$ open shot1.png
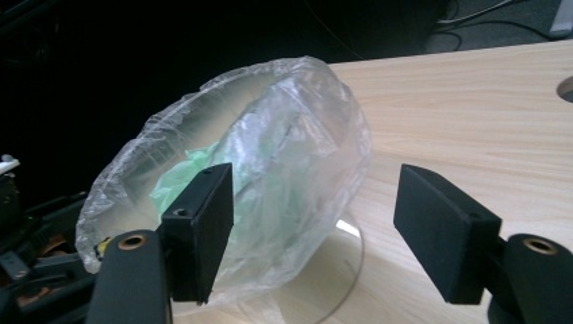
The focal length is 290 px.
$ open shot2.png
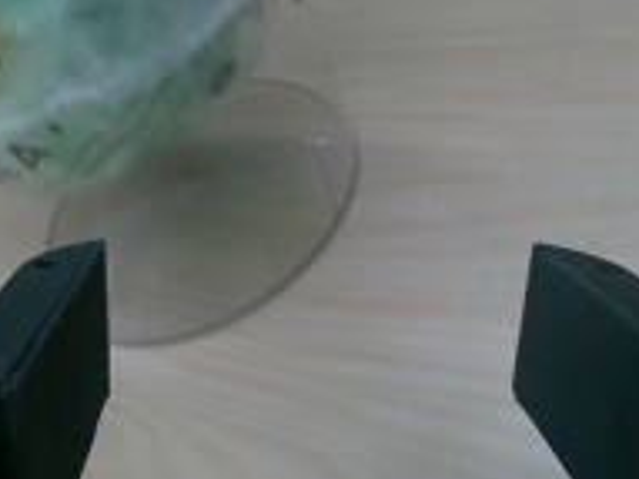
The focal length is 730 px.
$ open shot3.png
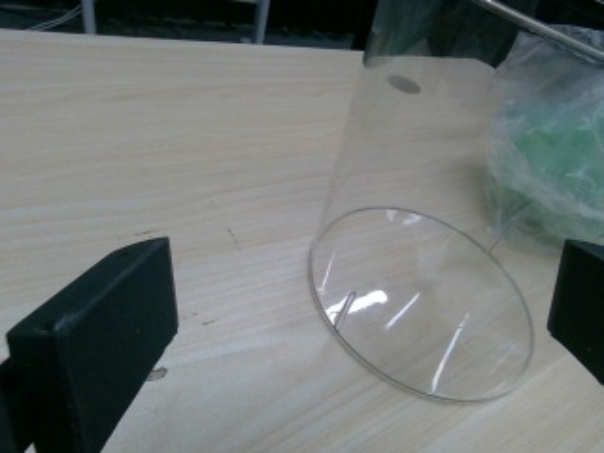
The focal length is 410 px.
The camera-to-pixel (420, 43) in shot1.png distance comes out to 1623 millimetres.
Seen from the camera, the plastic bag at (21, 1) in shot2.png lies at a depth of 167 millimetres.
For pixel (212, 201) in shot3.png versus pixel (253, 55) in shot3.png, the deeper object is pixel (253, 55) in shot3.png.
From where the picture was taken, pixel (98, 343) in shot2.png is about 97 millimetres away.
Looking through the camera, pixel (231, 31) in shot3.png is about 2282 millimetres away.
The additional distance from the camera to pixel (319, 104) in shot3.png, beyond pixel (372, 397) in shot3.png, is 203 millimetres.
